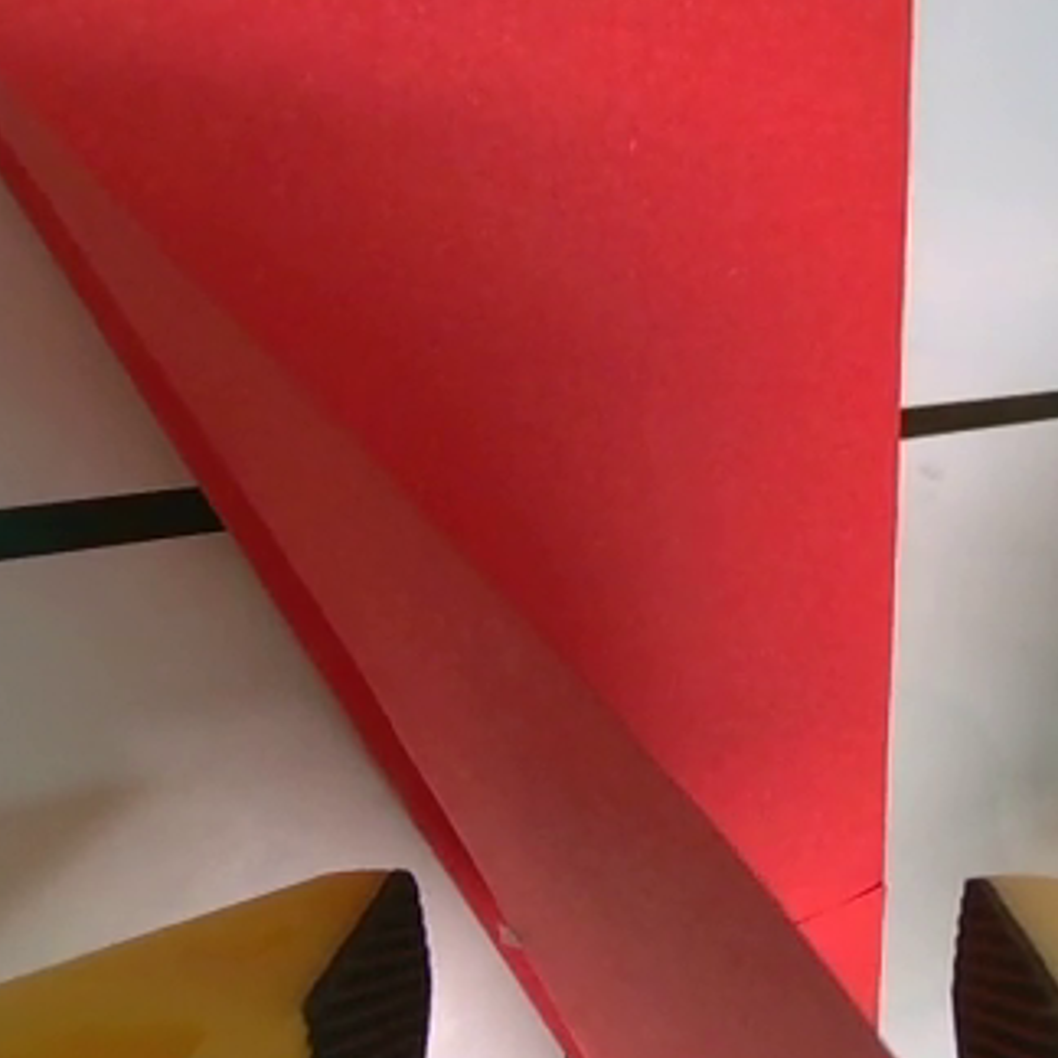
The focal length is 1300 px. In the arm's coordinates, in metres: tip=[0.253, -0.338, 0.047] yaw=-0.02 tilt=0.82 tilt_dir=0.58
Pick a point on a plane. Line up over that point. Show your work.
Plane: pixel (582, 324)
Where the gripper would land: (449, 823)
Gap right in the picture ≈ 0.015 m
Gap up in the picture ≈ 0.046 m
Picture right, in the arm's axes = (cos(yaw), sin(yaw)) = (cos(-0.02), sin(-0.02)) = (1.000, -0.020)
Picture up, in the arm's axes = (-sin(yaw), cos(yaw)) = (0.020, 1.000)
Move = gap right × picture right + gap up × picture up = 0.015 × (1.000, -0.020) + 0.046 × (0.020, 1.000) = (0.016, 0.046) m
New position = tip + move = (0.253, -0.338) + (0.016, 0.046) = (0.269, -0.292) m
Length of the move = √(0.016² + 0.046²) = 0.049 m
Lined up to begin with (within 0.02 m)? 0.049 ≥ 0.02, so no
